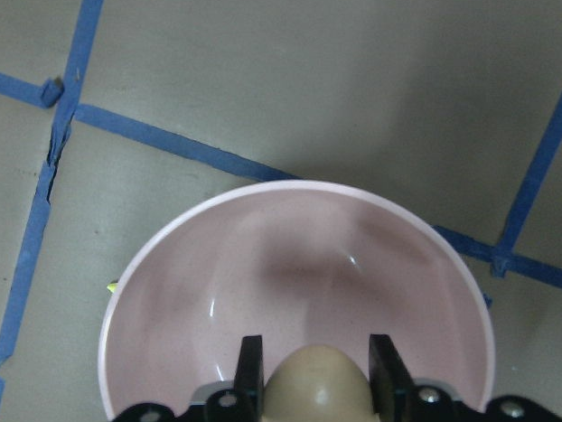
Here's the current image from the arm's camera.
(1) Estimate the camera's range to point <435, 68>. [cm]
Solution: 20.6 cm.
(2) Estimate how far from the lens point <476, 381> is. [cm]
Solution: 16.3 cm.
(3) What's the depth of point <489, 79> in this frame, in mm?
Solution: 207 mm.
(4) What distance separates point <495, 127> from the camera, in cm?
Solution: 21.1 cm.
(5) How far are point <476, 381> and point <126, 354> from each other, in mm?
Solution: 139 mm.
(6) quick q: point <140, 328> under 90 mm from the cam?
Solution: No.
